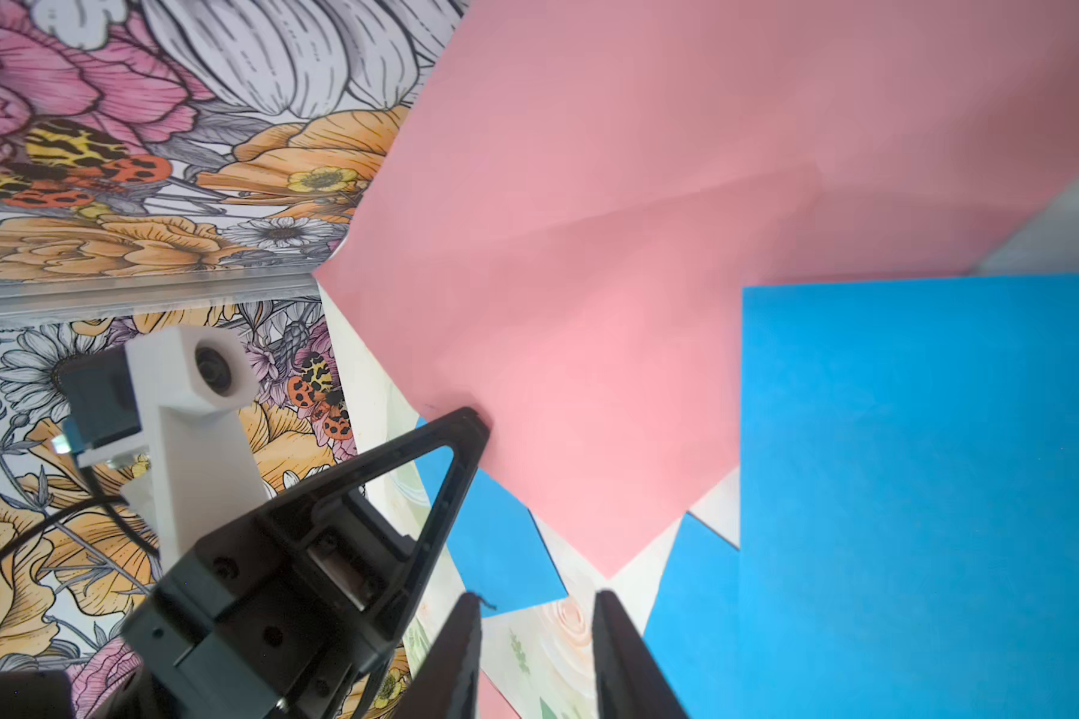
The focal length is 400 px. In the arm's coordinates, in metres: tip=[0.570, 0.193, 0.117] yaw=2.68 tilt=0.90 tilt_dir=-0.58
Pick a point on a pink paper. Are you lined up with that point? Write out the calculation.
Pink paper: at (640, 156)
Where the gripper would land if it went straight down: (742, 458)
Offset right in the image ≈ -0.056 m
Offset up in the image ≈ 0.099 m
Image right, in the arm's axes = (cos(yaw), sin(yaw)) = (cos(2.68), sin(2.68)) = (-0.895, 0.445)
Image up, in the arm's axes = (-sin(yaw), cos(yaw)) = (-0.445, -0.895)
Move = offset right × image right + offset up × image up = -0.056 × (-0.895, 0.445) + 0.099 × (-0.445, -0.895) = (0.006, -0.114) m
Target = tip + move = (0.570, 0.193) + (0.006, -0.114) = (0.576, 0.079) m
Distance to move = √(0.006² + (-0.114)²) = 0.114 m
Lined up (within 0.02 m)? 0.114 ≥ 0.02, so no
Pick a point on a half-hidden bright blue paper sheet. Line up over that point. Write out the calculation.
Half-hidden bright blue paper sheet: at (505, 565)
Where the gripper would land if it went straight down: (742, 458)
Offset right in the image ≈ -0.167 m
Offset up in the image ≈ -0.180 m
Image right, in the arm's axes = (cos(yaw), sin(yaw)) = (cos(2.68), sin(2.68)) = (-0.895, 0.445)
Image up, in the arm's axes = (-sin(yaw), cos(yaw)) = (-0.445, -0.895)
Move = offset right × image right + offset up × image up = -0.167 × (-0.895, 0.445) + (-0.180) × (-0.445, -0.895) = (0.230, 0.087) m
Target = tip + move = (0.570, 0.193) + (0.230, 0.087) = (0.800, 0.280) m
Distance to move = √(0.230² + 0.087²) = 0.246 m
Lined up already (within 0.02 m)? 0.246 ≥ 0.02, so no
